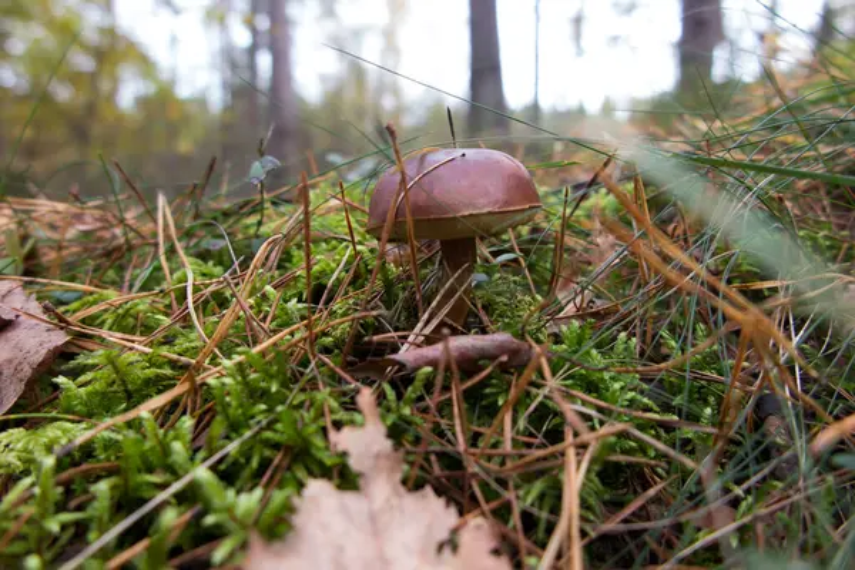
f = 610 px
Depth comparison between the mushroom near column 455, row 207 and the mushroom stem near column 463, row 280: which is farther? mushroom stem
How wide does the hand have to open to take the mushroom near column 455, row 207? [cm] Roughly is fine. 6
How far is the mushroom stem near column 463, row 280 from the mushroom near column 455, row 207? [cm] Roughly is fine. 4
